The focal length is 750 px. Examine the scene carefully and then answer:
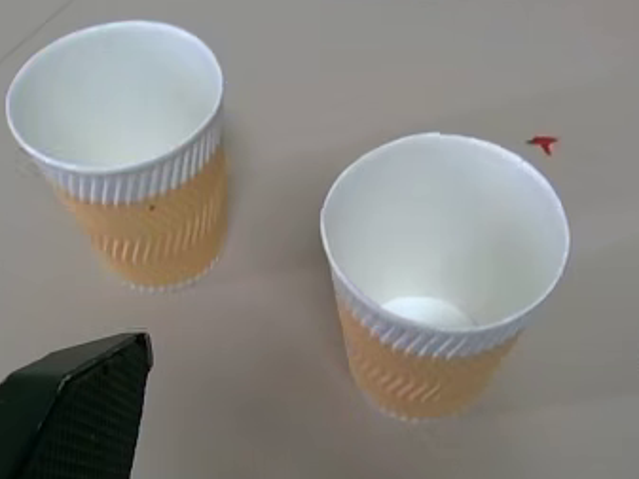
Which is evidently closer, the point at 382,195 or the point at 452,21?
the point at 382,195

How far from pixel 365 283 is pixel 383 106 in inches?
5.11

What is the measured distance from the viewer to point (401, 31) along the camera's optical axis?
0.404m

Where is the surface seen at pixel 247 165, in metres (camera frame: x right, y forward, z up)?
(-0.033, 0.350, 0.034)

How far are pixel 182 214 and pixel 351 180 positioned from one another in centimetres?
6.7

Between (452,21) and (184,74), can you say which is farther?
(452,21)

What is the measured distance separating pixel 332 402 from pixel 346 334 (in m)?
0.046

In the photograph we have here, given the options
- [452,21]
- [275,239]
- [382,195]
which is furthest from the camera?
[452,21]

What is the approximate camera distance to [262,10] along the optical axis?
0.418m

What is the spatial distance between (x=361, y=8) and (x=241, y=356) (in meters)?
0.218

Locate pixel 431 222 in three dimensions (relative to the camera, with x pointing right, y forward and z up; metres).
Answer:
(0.038, 0.259, 0.006)

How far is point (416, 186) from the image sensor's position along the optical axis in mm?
251

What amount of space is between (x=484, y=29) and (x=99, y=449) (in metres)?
0.364

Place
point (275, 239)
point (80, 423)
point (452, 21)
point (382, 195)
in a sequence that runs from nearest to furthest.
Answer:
1. point (80, 423)
2. point (382, 195)
3. point (275, 239)
4. point (452, 21)

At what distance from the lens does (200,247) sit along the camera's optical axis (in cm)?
29.5

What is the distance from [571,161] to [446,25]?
0.109 meters

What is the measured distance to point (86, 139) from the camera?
0.283 metres

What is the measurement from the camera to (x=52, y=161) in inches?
9.17

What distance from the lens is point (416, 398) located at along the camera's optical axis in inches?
9.53

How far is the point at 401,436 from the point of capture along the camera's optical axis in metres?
0.269

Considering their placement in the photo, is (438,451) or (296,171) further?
(296,171)

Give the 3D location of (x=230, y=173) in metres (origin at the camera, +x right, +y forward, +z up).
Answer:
(-0.041, 0.347, 0.030)

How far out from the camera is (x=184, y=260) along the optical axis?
11.56 inches
